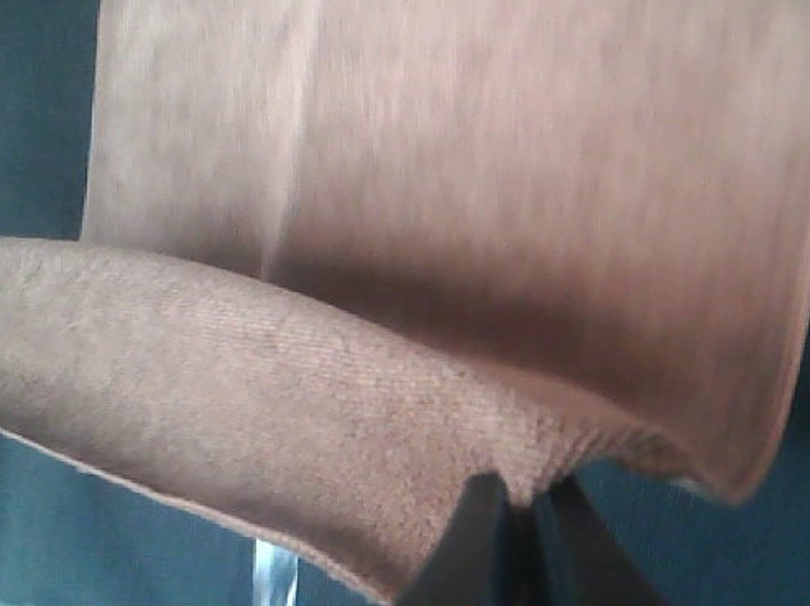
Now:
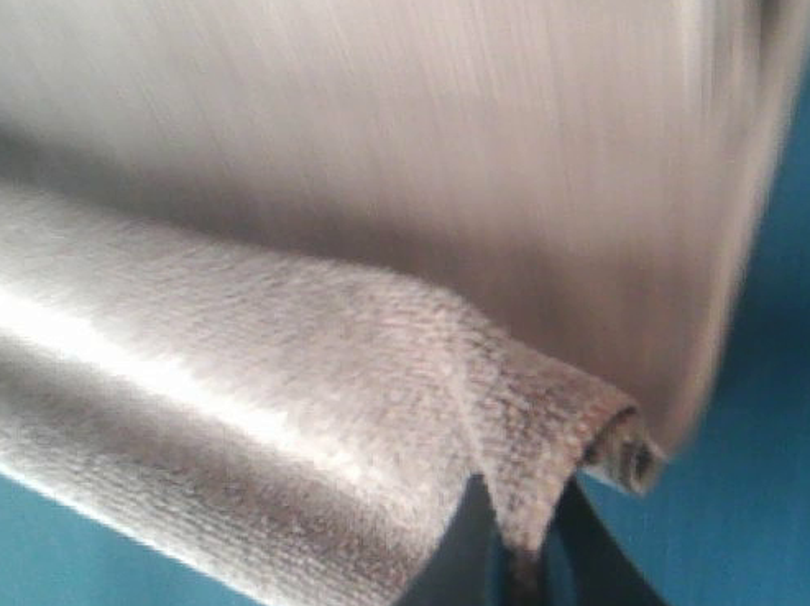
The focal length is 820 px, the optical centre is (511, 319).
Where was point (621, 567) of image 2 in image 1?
on the gripper
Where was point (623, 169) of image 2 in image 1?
out of view
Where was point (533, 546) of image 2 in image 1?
on the gripper
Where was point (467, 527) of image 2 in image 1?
on the gripper
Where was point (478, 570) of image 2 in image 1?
on the gripper
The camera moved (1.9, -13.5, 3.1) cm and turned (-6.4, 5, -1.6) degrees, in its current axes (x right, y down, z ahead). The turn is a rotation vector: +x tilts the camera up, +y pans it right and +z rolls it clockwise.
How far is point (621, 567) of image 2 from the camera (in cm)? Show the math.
Match in image 1: it moves with the camera, so can't triangulate
Depth: about 8.9 cm
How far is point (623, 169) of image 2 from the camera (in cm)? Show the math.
Match in image 1: out of view, so can't triangulate
Depth: about 18.5 cm
